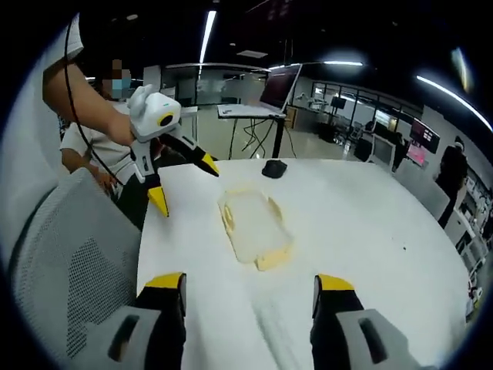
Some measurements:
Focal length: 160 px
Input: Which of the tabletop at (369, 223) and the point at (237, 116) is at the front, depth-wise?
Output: The tabletop at (369, 223)
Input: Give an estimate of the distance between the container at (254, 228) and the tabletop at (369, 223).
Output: 317 mm
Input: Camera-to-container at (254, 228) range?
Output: 304 mm
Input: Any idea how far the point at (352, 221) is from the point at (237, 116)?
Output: 513 mm
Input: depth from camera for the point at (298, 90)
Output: 4349 mm
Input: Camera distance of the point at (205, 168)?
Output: 289 mm
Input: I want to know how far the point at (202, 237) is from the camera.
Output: 271 mm
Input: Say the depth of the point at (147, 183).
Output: 216 mm
